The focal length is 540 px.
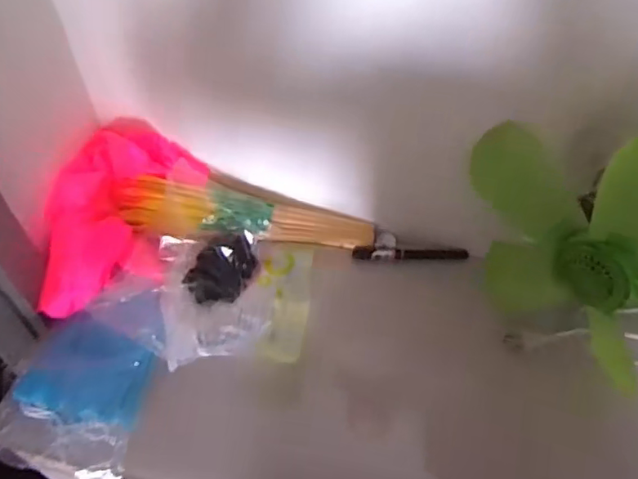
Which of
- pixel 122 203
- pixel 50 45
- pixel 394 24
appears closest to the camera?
pixel 394 24

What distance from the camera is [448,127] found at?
541 millimetres

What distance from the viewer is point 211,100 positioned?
1.950 feet

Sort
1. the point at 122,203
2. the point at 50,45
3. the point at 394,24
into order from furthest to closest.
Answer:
the point at 122,203, the point at 50,45, the point at 394,24

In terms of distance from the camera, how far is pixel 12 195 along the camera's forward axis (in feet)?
1.755

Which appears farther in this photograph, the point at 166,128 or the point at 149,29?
the point at 166,128

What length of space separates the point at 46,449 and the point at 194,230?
26.9cm

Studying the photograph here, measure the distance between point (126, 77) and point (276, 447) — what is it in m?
0.470

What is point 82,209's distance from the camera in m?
0.581

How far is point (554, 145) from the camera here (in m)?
0.488

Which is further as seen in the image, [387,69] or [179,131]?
[179,131]

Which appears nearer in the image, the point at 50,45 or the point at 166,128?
the point at 50,45

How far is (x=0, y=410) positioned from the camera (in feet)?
1.756

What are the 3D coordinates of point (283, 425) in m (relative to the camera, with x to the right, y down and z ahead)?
(-0.044, 0.234, 0.682)

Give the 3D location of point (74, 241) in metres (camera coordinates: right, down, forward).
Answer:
(-0.257, 0.002, 0.574)

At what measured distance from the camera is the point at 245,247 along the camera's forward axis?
62.6 cm

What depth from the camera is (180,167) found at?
0.639 metres

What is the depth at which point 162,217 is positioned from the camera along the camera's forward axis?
0.630 meters

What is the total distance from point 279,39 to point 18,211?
309mm

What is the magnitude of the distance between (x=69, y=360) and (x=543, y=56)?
0.527 metres

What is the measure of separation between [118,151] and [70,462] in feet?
1.076

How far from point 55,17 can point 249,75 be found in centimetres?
20.0

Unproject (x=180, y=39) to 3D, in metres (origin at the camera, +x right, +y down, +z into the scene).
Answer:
(-0.133, -0.193, 0.527)
